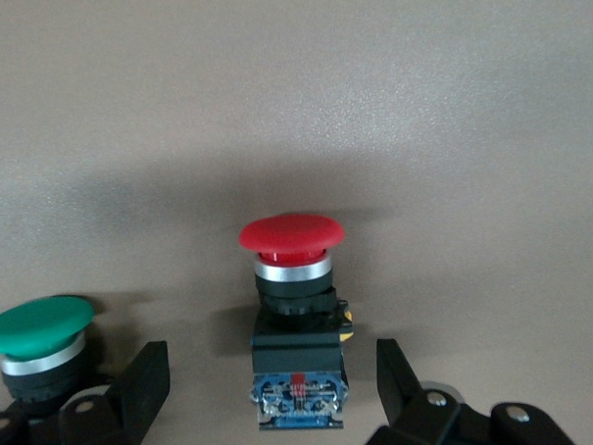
Prompt: If the robot shifts sideways to the camera's left, does it go toward or away from the green button seen at column 34, row 329?
[A] toward
[B] away from
Response: A

Prompt: If the arms must not cross, with one working from the image's left and the other from its right, which object goes to the right arm, the red cap seen at column 293, row 238 or the green button seen at column 34, row 329?
[A] the red cap
[B] the green button
Response: A

Prompt: Tearing strips off a print of this image starting at its top, which of the red cap seen at column 293, row 238 or the green button seen at column 34, row 329 is torn away first?
[A] the red cap
[B] the green button
Response: A

